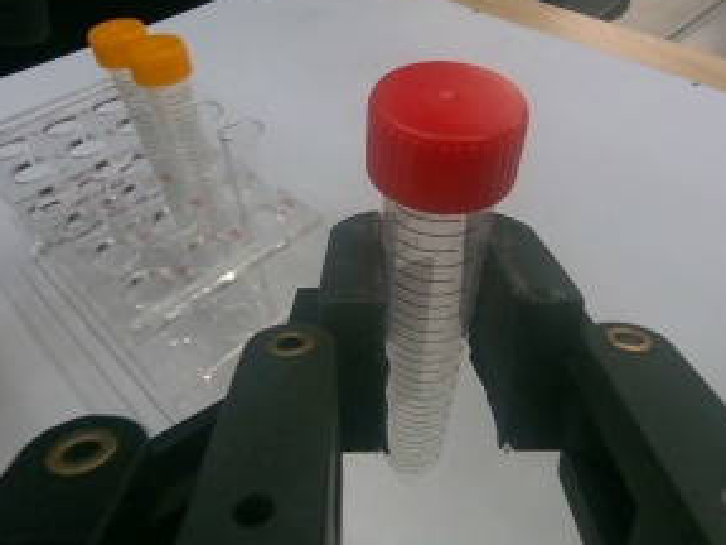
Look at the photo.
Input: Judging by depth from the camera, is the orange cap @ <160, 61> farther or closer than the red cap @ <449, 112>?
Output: Farther
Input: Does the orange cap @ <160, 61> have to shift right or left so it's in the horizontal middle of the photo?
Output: Right
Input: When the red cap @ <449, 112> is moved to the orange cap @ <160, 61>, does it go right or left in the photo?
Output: Left
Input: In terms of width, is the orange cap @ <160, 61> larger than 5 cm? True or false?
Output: False
